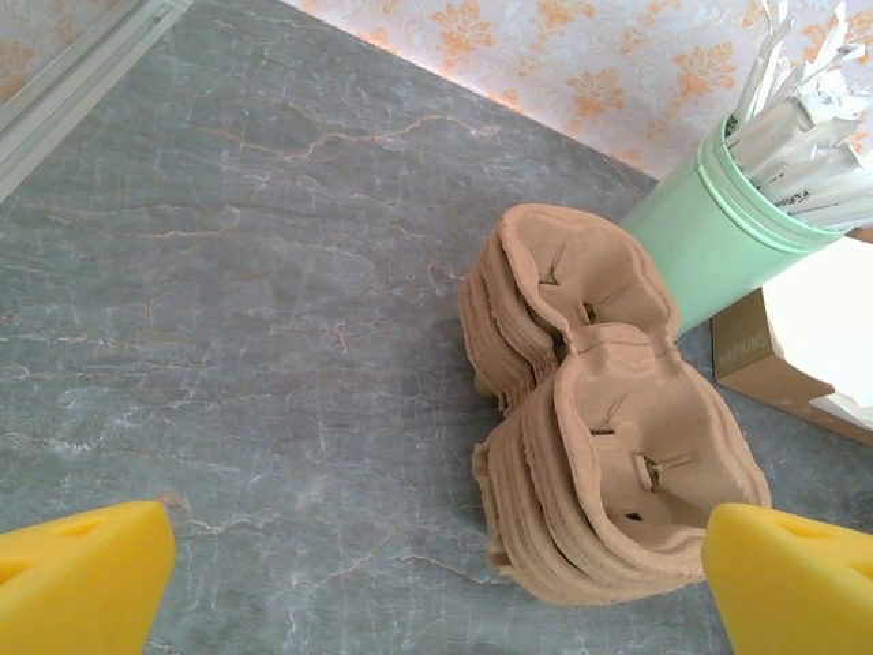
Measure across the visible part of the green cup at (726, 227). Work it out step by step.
Actual size ≈ 9.9 cm
Opposite edges: (685, 160), (762, 284)
Size in the image = √((762 − 685)² + (284 − 160)²) = 146 px
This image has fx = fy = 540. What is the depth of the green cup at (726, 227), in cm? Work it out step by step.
Depth = focal length × actual size ÷ size in the image = 540 × 9.9 ÷ 146 = 36.6 cm
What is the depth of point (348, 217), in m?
0.405
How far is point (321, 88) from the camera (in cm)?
45.8
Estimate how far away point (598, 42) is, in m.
0.478
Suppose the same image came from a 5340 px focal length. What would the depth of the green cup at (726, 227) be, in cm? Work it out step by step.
Depth = focal length × actual size ÷ size in the image = 5340 × 9.9 ÷ 146 = 362.1 cm
